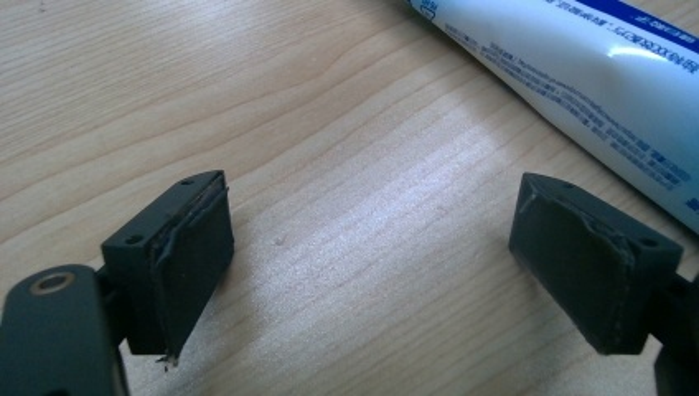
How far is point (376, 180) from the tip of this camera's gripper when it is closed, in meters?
0.008

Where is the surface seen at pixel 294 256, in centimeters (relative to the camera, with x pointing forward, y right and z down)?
(10.4, -1.6, 1.7)

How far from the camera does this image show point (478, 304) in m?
0.099

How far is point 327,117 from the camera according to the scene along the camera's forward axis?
0.405ft

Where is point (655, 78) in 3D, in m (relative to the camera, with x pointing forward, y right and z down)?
(0.093, 0.080, -0.031)

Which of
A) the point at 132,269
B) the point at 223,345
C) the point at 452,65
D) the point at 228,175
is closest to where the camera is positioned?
the point at 132,269

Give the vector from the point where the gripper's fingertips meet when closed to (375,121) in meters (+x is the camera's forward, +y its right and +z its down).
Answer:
(0.012, -0.001, -0.028)

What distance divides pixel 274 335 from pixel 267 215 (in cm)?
3.5

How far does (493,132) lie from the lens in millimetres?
122

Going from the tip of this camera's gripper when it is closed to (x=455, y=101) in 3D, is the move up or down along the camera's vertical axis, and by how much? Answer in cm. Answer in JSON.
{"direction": "up", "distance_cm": 3.6}

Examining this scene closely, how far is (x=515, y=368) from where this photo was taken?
0.304ft

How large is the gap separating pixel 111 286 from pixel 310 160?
6.7cm

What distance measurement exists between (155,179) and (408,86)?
9.1 cm

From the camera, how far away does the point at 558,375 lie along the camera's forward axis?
9.2cm

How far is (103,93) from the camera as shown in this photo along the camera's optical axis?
0.126m

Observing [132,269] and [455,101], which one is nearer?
[132,269]

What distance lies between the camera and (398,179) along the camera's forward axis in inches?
4.51

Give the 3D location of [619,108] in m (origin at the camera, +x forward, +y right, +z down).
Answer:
(0.100, 0.076, -0.025)

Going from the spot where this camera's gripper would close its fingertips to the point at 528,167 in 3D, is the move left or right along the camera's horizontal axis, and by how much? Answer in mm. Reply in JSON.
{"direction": "right", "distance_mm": 49}

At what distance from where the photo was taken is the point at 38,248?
0.103 m

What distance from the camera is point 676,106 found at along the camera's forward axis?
90mm

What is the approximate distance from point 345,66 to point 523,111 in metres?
0.066

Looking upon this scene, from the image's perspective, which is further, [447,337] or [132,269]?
[447,337]

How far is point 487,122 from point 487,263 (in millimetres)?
50

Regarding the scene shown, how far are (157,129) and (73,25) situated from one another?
6.5cm

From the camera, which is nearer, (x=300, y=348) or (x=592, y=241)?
(x=592, y=241)

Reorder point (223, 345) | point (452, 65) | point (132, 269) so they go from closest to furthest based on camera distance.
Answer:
1. point (132, 269)
2. point (223, 345)
3. point (452, 65)
